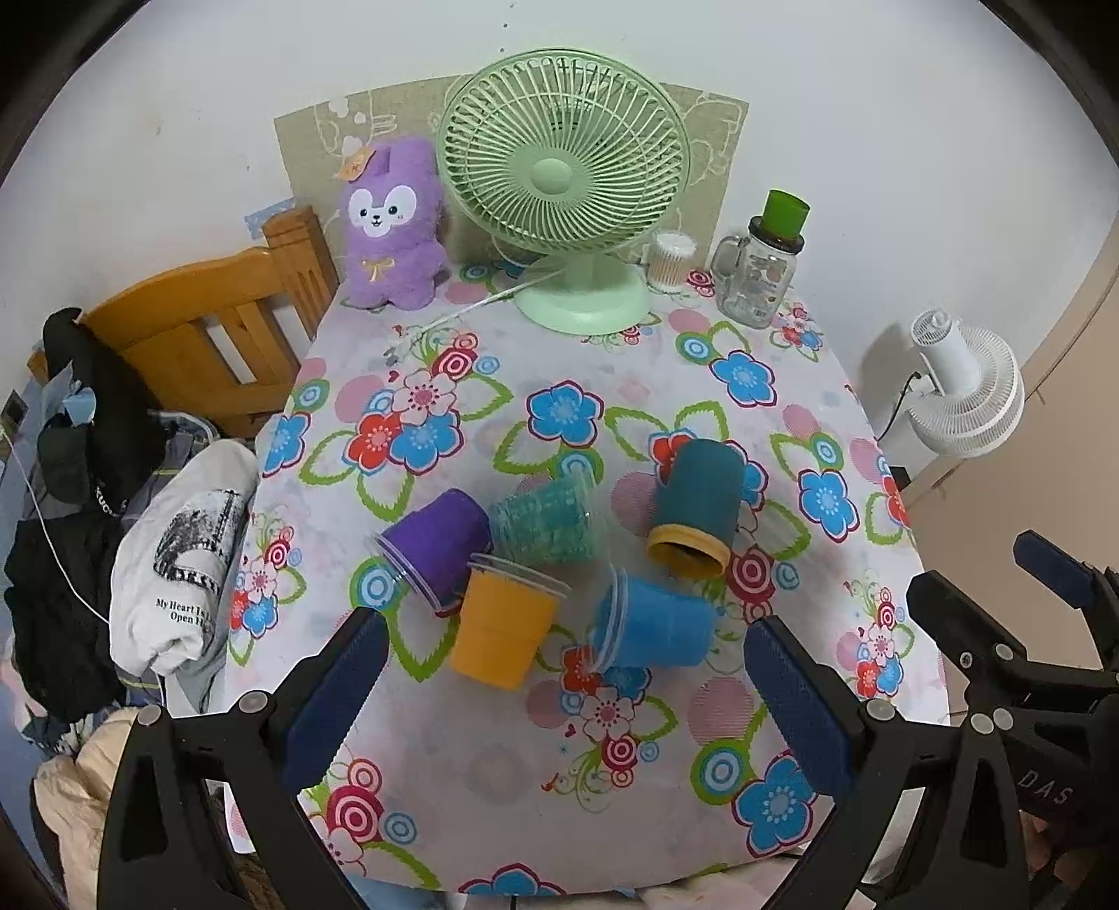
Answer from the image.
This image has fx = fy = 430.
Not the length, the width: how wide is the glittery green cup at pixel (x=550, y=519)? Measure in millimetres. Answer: 73 millimetres
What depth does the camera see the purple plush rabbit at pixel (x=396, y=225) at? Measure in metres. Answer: 0.408 metres
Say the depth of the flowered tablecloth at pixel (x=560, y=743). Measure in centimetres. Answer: 27.9 centimetres
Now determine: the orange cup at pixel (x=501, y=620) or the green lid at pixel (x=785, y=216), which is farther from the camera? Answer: The green lid
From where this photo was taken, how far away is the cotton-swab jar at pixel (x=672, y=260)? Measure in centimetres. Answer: 49.4 centimetres
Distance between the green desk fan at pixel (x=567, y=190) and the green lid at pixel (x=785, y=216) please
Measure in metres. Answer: 0.278 metres
